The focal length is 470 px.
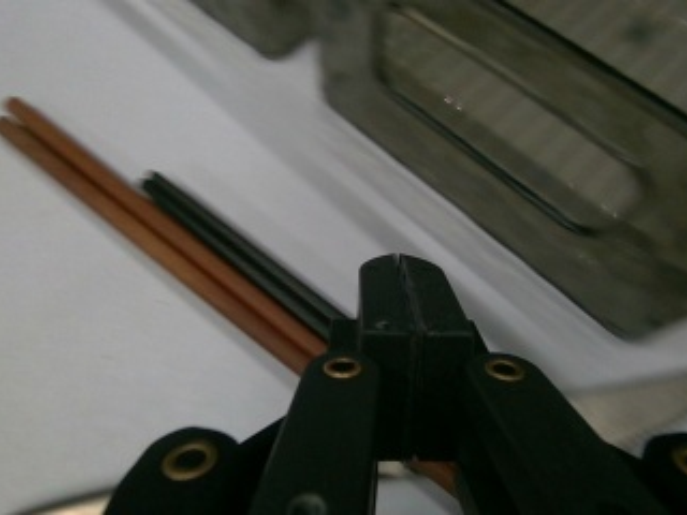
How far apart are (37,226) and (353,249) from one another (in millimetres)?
115

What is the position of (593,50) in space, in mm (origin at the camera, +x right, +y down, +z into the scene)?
(108, -89, 198)

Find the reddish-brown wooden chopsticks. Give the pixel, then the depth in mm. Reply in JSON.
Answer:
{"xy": [153, 237], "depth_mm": 164}

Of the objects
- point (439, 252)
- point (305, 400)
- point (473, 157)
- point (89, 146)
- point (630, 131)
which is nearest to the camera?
point (305, 400)

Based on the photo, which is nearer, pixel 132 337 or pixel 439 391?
pixel 439 391

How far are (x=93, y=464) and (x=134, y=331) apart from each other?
0.130 feet

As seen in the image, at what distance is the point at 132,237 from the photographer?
0.538 feet

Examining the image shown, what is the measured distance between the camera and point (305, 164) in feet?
0.58

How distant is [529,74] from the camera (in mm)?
105

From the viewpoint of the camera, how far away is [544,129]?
0.589 ft

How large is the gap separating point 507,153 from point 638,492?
147 mm

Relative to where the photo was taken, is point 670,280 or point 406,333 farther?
point 670,280

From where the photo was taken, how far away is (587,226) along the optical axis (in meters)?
0.12

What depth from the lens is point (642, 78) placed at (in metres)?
0.19

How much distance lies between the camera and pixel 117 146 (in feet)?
0.60

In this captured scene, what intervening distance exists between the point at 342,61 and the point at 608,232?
0.327 feet

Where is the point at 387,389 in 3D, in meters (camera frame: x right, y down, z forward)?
(0.007, 0.021, 0.074)

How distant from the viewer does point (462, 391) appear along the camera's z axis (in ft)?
0.23
